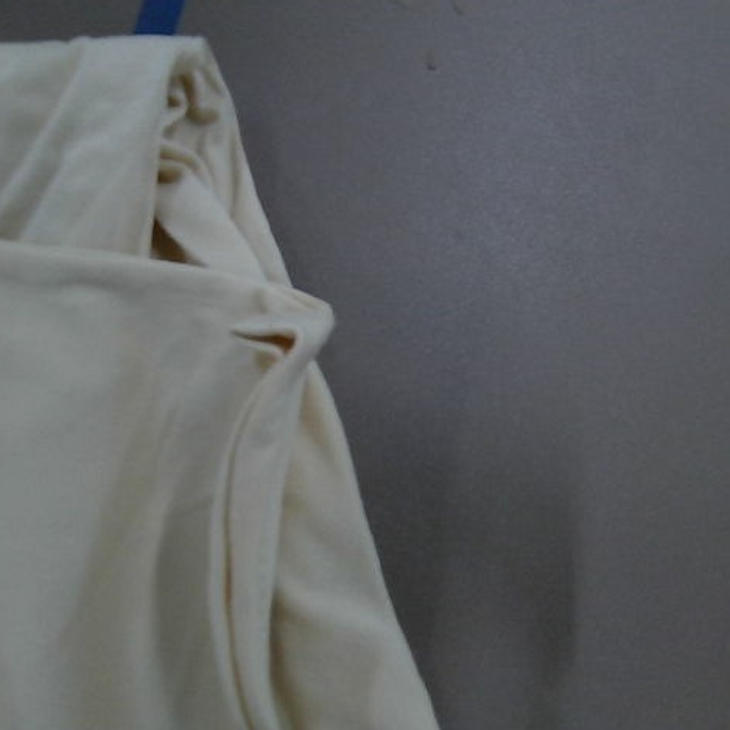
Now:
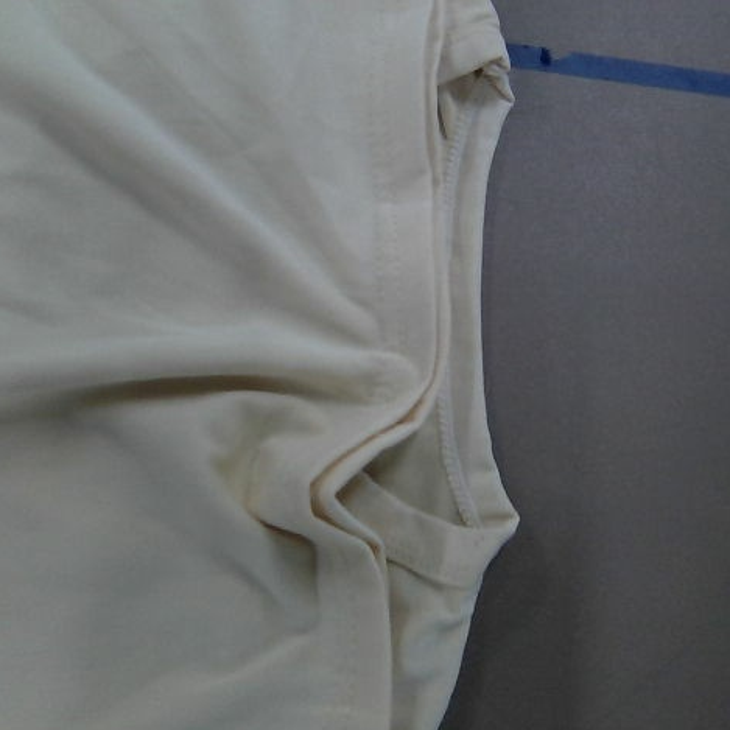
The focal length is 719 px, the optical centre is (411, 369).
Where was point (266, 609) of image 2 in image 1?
out of view
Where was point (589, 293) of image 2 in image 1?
out of view
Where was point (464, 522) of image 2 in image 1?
out of view
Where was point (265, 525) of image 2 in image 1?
out of view
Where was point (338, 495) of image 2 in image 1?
out of view
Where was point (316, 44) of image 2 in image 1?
out of view
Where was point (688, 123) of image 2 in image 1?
out of view
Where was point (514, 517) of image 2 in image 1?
out of view
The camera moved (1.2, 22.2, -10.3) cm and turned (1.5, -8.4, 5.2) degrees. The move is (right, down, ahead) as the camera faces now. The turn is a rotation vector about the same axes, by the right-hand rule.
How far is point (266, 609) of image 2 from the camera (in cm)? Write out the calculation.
Same point in image 1: out of view, so can't triangulate
Depth by eye ≈ 21.8 cm
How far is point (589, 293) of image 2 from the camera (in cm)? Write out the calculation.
Same point in image 1: out of view, so can't triangulate
Depth by eye ≈ 25.1 cm
